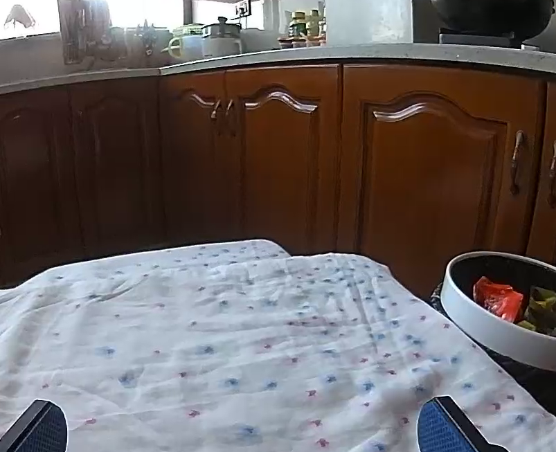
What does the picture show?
A kitchen with brown cabinets, seen over a surface covered by a patterned white cloth, with a white-rimmed bin at the right.
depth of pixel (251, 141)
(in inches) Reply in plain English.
I'd say 47.6 in.
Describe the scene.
A white cloth with small blue and pink marks covers a surface in the foreground, with a white-rimmed bin holding a red wrapper to the right. Behind it are brown cabinets with arched panels under a grey counter holding jars, a pot and a dark round pan. Two blue gripper tips show at the bottom corners.
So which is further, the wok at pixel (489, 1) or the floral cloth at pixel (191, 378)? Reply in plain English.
I think the wok.
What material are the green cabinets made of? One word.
Brown
